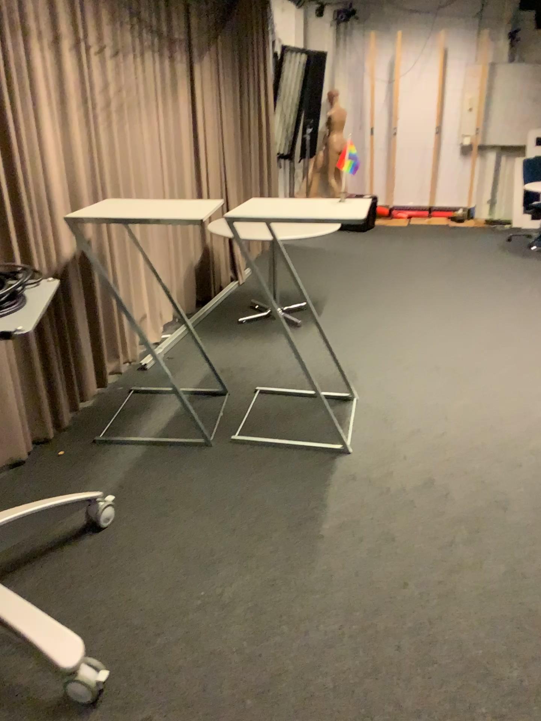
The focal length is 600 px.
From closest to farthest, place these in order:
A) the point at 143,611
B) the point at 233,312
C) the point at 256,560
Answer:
1. the point at 143,611
2. the point at 256,560
3. the point at 233,312

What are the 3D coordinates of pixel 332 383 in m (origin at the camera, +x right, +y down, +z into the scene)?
(0.38, 0.18, 3.56)

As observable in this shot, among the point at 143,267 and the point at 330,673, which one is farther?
the point at 143,267

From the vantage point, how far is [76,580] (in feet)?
6.82

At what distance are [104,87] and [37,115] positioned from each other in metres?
0.70

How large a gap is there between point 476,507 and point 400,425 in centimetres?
72

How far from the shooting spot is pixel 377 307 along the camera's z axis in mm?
4863

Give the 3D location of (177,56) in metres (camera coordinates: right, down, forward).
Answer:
(-0.63, -2.04, 4.11)

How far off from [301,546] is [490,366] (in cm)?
207

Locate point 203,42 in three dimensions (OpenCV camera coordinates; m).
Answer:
(-0.50, -2.33, 4.48)

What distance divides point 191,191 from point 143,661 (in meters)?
3.58

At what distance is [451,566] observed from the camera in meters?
2.11

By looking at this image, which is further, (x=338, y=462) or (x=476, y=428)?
(x=476, y=428)

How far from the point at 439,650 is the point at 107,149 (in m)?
2.89

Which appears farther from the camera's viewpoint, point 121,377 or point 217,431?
point 121,377

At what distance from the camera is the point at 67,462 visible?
9.05ft

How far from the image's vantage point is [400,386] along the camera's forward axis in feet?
11.4

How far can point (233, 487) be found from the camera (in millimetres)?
2584

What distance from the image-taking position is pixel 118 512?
2414mm

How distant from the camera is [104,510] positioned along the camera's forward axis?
7.59 feet

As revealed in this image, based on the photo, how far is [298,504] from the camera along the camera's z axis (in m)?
2.46

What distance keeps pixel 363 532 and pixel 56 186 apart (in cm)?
213

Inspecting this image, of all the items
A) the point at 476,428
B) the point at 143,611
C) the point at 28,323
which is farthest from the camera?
the point at 476,428
